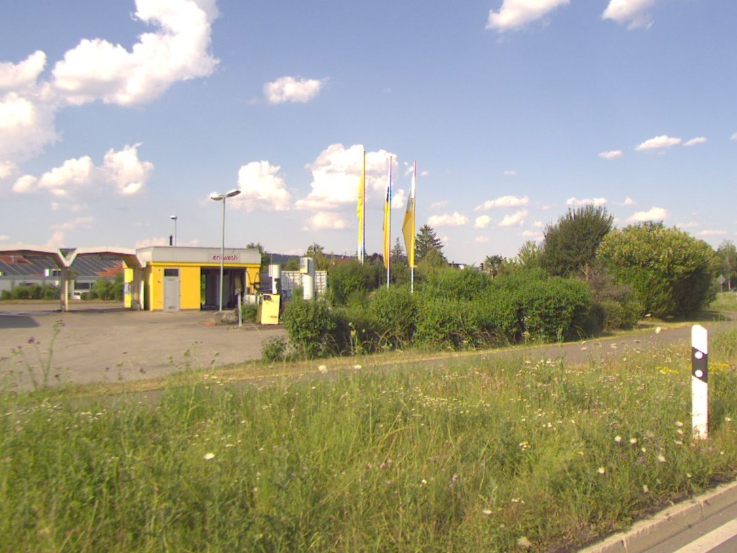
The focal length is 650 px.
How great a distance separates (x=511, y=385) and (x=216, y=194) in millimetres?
25864

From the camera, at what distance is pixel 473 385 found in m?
7.32

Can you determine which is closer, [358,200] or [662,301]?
[662,301]

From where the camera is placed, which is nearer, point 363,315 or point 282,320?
point 282,320

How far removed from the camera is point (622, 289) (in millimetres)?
23194

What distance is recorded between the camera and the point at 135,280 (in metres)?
47.2

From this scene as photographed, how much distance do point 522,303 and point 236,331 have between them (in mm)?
12704

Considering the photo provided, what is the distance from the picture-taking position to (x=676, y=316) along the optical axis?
28721 millimetres

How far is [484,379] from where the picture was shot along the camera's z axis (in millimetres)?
7610

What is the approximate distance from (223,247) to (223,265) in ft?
3.92

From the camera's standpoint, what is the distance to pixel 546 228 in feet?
223

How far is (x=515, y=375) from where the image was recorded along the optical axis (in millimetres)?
7370

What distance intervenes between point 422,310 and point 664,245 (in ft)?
50.4

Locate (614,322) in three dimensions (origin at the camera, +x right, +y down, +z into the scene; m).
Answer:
(8.36, 1.50, 21.79)

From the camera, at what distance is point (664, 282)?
26.5 meters

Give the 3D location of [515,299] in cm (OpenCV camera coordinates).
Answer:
(390, 57, 1709)

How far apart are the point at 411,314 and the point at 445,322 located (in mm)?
938

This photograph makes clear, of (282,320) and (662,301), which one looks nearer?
(282,320)

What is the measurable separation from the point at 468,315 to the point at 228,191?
17689 mm

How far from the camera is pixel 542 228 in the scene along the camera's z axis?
225 ft

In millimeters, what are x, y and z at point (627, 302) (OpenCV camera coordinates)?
(9295, 887, 23086)

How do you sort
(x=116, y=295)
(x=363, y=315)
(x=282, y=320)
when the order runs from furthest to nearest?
(x=116, y=295) > (x=363, y=315) > (x=282, y=320)

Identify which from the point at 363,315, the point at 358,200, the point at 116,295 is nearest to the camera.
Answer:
the point at 363,315
